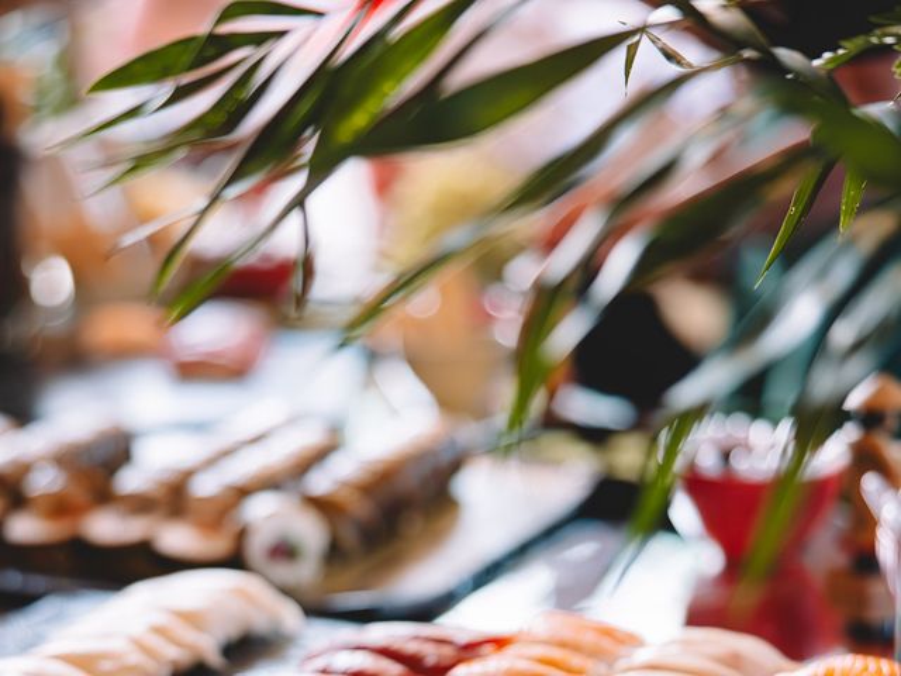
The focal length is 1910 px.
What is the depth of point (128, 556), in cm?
141.8
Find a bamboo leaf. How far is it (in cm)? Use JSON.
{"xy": [258, 154], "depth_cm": 63.3}
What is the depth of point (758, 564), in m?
0.560
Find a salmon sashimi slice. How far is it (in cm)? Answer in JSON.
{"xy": [586, 626], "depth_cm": 96.6}
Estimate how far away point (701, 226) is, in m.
0.566
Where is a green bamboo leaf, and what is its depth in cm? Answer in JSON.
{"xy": [490, 99], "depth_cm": 55.9}
